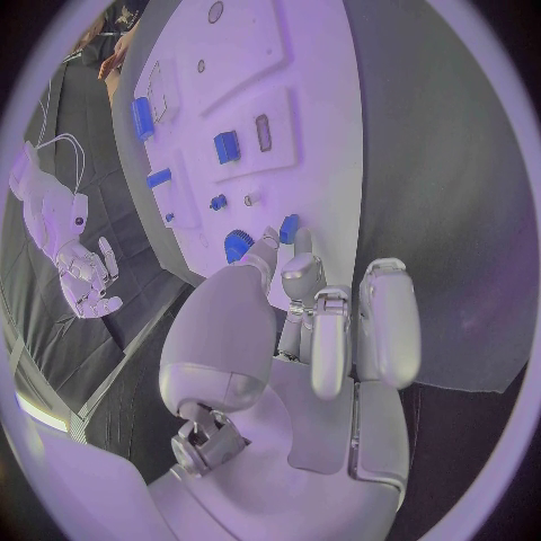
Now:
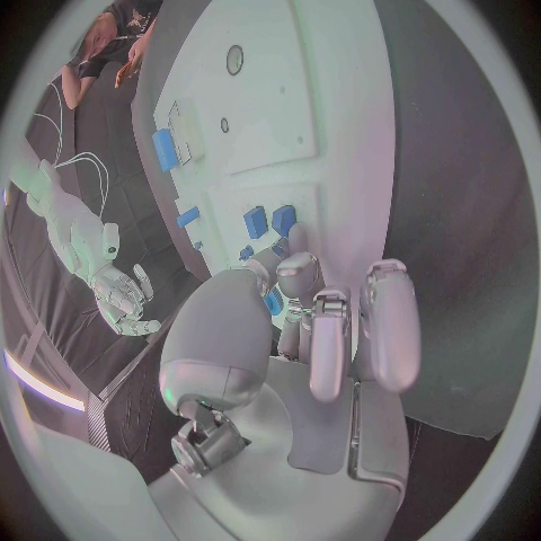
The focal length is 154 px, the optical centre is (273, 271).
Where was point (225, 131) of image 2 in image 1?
[201, 71]
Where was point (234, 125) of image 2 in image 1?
[211, 63]
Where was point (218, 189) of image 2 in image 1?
[190, 139]
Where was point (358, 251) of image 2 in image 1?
[336, 147]
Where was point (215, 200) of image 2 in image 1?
[188, 153]
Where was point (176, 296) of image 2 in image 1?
[153, 304]
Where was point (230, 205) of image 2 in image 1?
[202, 151]
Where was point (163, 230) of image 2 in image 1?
[139, 232]
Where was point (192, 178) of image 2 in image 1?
[166, 141]
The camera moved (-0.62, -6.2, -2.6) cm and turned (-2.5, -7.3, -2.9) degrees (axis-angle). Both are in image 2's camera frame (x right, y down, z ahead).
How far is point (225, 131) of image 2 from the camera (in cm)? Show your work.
In image 1: (201, 71)
Lens distortion: too large to triangulate
Estimated depth ≈ 12.3 cm
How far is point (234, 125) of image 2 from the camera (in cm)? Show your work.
In image 1: (211, 63)
Lens distortion: too large to triangulate
Estimated depth ≈ 11.3 cm
